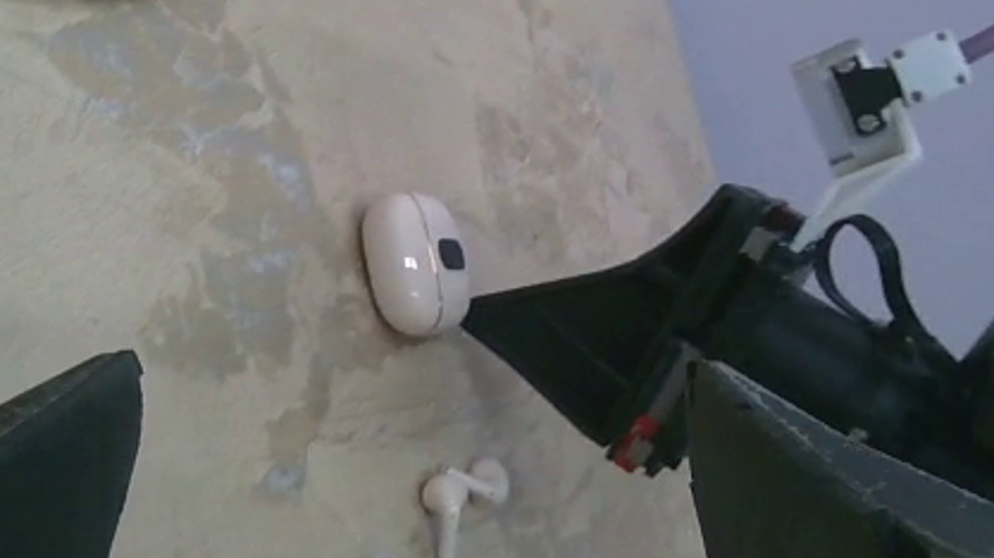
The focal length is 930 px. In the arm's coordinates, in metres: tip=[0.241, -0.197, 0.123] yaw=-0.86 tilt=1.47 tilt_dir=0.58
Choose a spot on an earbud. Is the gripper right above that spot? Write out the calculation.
Earbud: pixel (446, 490)
Going straight down, the gripper lands at: (5, 504)
Offset right in the picture ≈ 0.152 m
Offset up in the picture ≈ 0.040 m
Picture right, in the arm's axes = (cos(yaw), sin(yaw)) = (cos(-0.86), sin(-0.86)) = (0.652, -0.758)
Picture up, in the arm's axes = (-sin(yaw), cos(yaw)) = (0.758, 0.652)
Move = offset right × picture right + offset up × picture up = 0.152 × (0.652, -0.758) + 0.040 × (0.758, 0.652) = (0.129, -0.089) m
New position = tip + move = (0.241, -0.197) + (0.129, -0.089) = (0.370, -0.286) m
Length of the move = √(0.129² + (-0.089)²) = 0.157 m
Lined up (within 0.02 m)? 0.157 ≥ 0.02, so no
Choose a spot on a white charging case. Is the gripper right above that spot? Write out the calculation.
White charging case: pixel (413, 256)
Going straight down, the gripper lands at: (5, 504)
Offset right in the picture ≈ 0.113 m
Offset up in the picture ≈ 0.111 m
Picture right, in the arm's axes = (cos(yaw), sin(yaw)) = (cos(-0.86), sin(-0.86)) = (0.652, -0.758)
Picture up, in the arm's axes = (-sin(yaw), cos(yaw)) = (0.758, 0.652)
Move = offset right × picture right + offset up × picture up = 0.113 × (0.652, -0.758) + 0.111 × (0.758, 0.652) = (0.158, -0.013) m
New position = tip + move = (0.241, -0.197) + (0.158, -0.013) = (0.399, -0.210) m
Length of the move = √(0.158² + (-0.013)²) = 0.159 m
Lined up (within 0.02 m)? 0.159 ≥ 0.02, so no
